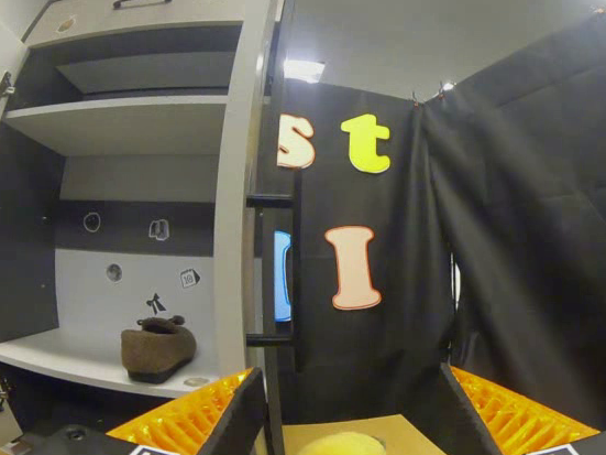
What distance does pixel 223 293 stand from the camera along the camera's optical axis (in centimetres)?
18.6

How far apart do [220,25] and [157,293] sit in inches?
22.96

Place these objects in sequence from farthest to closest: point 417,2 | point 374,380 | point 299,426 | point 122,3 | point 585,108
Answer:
1. point 417,2
2. point 374,380
3. point 299,426
4. point 585,108
5. point 122,3

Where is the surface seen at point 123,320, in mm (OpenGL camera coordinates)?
(-385, -219, -654)

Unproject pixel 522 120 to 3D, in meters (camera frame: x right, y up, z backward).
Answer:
(0.644, 0.364, -0.848)

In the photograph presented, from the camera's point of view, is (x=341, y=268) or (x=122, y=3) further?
(x=341, y=268)

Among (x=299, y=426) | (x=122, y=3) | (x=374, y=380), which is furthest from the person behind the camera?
(x=374, y=380)

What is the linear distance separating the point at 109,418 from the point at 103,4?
918mm

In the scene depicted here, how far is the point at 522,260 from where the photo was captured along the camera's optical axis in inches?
32.44

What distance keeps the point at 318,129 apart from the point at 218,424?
120.4 centimetres

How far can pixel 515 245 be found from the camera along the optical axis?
33.70 inches

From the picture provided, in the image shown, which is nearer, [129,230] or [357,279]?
[129,230]

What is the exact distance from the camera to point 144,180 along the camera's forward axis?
0.705 metres

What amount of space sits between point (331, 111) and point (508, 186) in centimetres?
70.2

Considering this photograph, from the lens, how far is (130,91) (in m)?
0.676

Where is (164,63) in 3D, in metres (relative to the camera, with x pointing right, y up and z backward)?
(-0.283, 0.359, -0.584)

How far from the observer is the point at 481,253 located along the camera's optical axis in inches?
38.40

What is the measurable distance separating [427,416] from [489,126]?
113.6cm

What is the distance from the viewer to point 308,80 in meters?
1.225

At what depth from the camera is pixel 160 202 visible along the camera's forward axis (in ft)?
2.315

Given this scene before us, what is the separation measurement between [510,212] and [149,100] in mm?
946

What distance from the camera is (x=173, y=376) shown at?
1.534 ft

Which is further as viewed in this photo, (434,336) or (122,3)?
(434,336)
